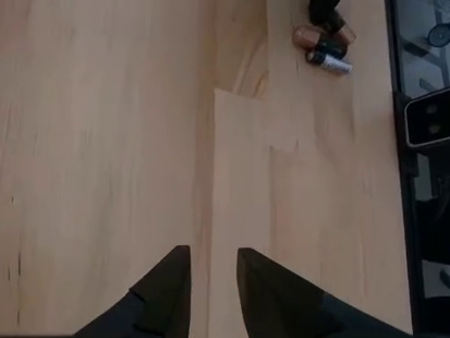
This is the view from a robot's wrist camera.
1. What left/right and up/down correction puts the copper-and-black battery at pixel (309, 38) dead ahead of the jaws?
right 9.3 centimeters, up 8.1 centimeters
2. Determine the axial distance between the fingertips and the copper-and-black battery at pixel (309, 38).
about 21.2 centimeters
